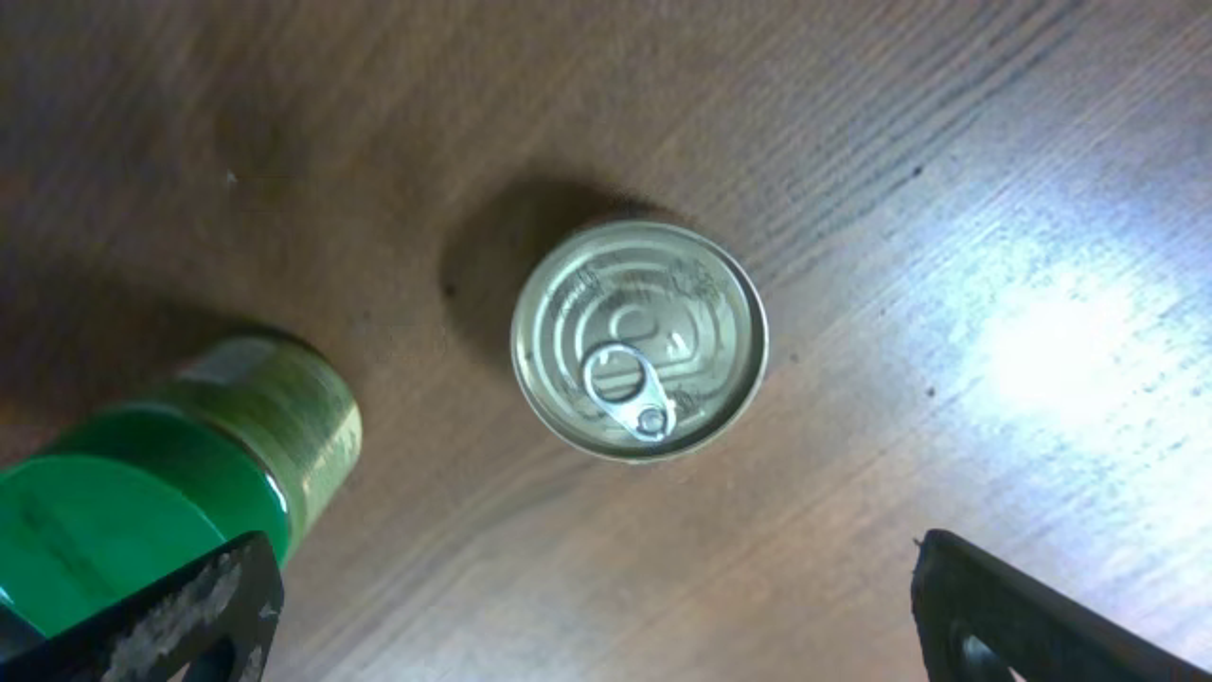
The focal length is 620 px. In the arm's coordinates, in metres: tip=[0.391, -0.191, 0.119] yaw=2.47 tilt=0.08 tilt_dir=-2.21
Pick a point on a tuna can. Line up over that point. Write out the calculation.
Tuna can: at (641, 332)
Where the gripper would land: (603, 346)
Offset right in the image ≈ 0.011 m
Offset up in the image ≈ 0.004 m
Image right, in the arm's axes = (cos(yaw), sin(yaw)) = (cos(2.47), sin(2.47)) = (-0.783, 0.622)
Image up, in the arm's axes = (-sin(yaw), cos(yaw)) = (-0.622, -0.783)
Move = offset right × image right + offset up × image up = 0.011 × (-0.783, 0.622) + 0.004 × (-0.622, -0.783) = (-0.011, 0.004) m
Target = tip + move = (0.391, -0.191) + (-0.011, 0.004) = (0.380, -0.187) m
Distance to move = √((-0.011)² + 0.004²) = 0.012 m
Lined up before moving (within 0.02 m)? 0.012 < 0.02, so yes
